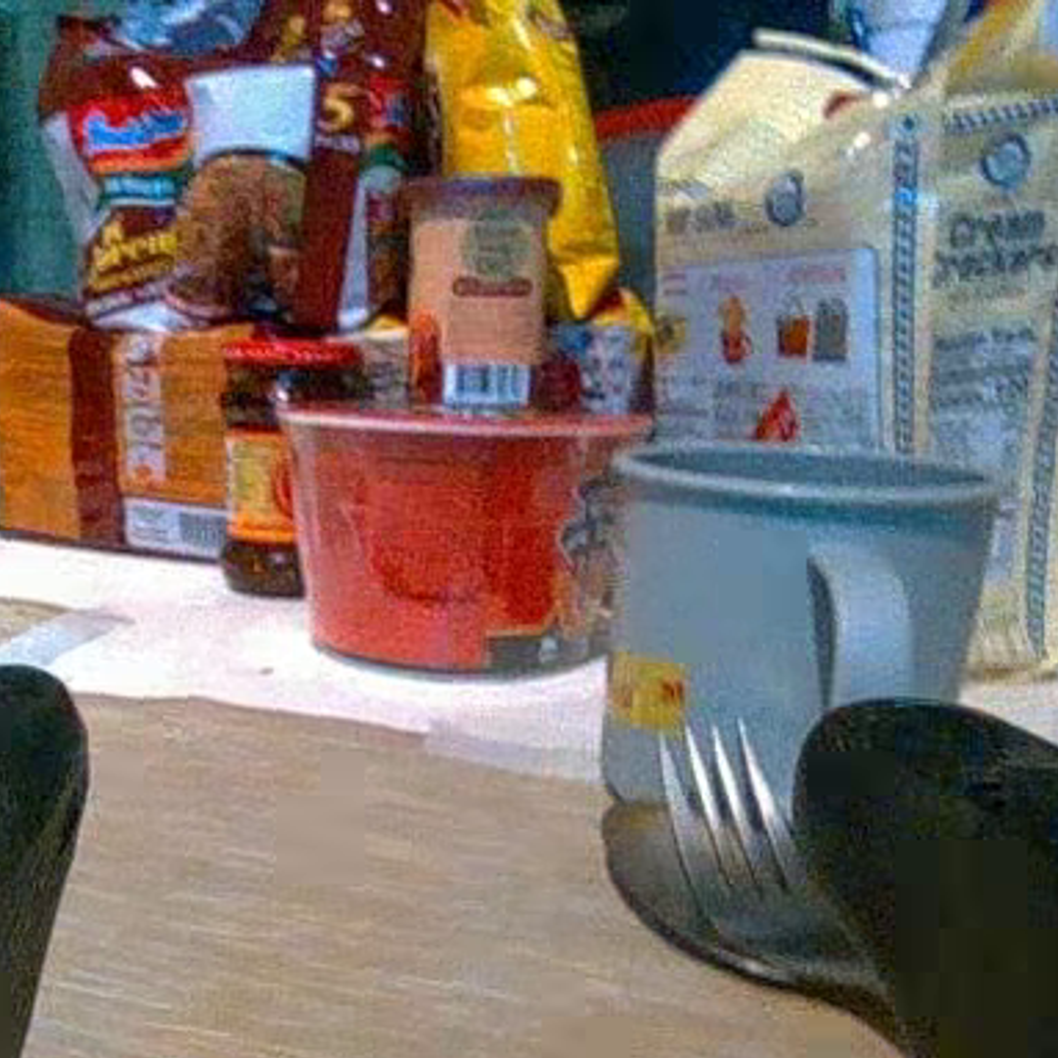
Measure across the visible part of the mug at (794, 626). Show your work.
Real size ≈ 7.1 cm
Endpoints: (616, 619), (969, 634)
Size in pixels = √((969 - 616)² + (634 - 619)²) = 353 px
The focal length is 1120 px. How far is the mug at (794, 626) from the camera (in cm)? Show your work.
Distance from the camera = focal length × real size / size in pixels = 1120 × 7.1 / 353 = 22.5 cm
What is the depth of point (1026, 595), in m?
0.369
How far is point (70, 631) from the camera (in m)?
0.406
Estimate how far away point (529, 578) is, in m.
0.355
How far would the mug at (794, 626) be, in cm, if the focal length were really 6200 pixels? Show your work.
Distance from the camera = focal length × real size / size in pixels = 6200 × 7.1 / 353 = 124.7 cm
